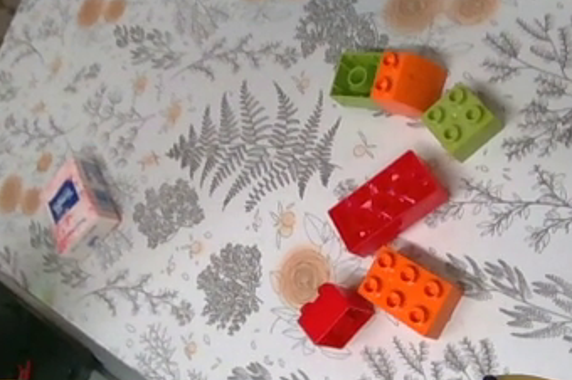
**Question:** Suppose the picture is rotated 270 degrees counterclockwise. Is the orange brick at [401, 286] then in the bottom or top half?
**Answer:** bottom

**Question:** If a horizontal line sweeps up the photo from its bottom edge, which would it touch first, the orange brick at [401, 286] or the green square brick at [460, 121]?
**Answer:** the orange brick

